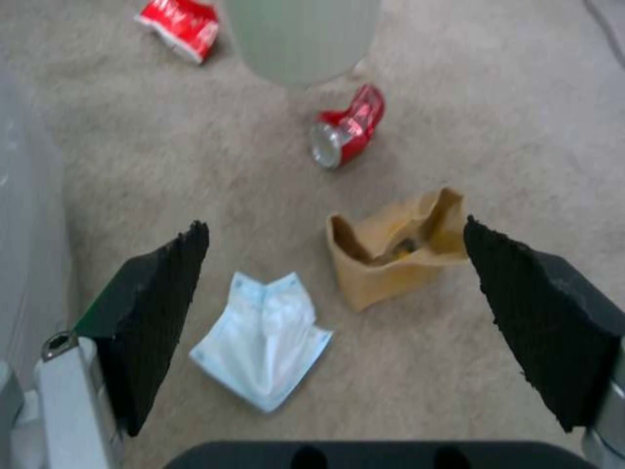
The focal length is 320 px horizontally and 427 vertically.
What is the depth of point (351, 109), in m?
0.475
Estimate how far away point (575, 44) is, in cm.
81.4
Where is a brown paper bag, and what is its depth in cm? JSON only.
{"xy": [390, 250], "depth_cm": 37.4}
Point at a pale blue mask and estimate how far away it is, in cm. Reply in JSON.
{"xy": [263, 338], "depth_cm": 30.2}
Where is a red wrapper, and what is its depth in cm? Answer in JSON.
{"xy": [179, 23], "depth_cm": 56.5}
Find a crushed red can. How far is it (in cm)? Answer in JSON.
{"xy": [345, 126], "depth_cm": 45.7}
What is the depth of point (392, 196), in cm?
44.4
